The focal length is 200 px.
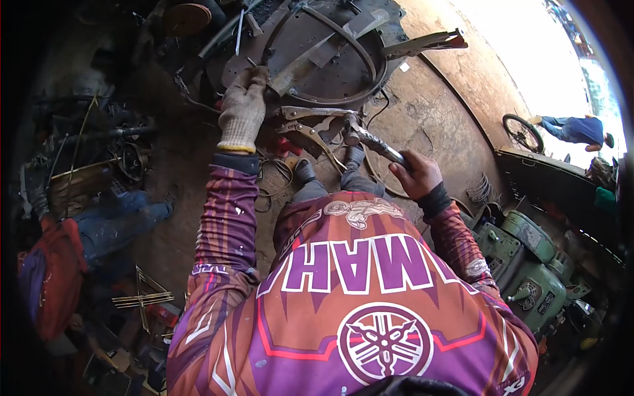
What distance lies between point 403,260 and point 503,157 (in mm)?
1937

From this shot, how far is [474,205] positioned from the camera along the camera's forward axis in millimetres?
1425

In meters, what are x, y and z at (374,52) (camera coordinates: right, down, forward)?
(0.107, -0.303, 0.313)

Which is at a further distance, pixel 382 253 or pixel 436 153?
pixel 436 153

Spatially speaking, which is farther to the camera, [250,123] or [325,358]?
[250,123]

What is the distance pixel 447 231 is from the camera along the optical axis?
32.6 centimetres

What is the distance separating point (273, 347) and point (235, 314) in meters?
0.070

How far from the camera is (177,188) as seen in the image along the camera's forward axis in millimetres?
1133

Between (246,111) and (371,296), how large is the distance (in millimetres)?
287

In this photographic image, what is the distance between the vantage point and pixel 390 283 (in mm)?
203

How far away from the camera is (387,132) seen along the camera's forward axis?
1179mm

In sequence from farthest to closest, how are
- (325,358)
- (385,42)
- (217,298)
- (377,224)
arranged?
(385,42)
(377,224)
(217,298)
(325,358)

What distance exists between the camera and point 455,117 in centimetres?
116.4

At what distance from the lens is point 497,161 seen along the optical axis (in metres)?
1.288

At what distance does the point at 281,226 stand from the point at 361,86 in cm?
35.7

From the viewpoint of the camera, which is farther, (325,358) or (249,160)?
(249,160)

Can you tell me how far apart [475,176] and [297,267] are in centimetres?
172.5

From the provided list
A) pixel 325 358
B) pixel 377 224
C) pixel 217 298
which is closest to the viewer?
pixel 325 358

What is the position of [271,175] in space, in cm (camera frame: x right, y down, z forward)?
(-31.0, -17.6, 121.8)

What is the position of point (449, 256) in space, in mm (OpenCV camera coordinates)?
(241, 98, 319)

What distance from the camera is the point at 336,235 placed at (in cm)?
26.5

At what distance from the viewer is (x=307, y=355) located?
133 millimetres

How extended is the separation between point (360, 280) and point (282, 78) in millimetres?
292
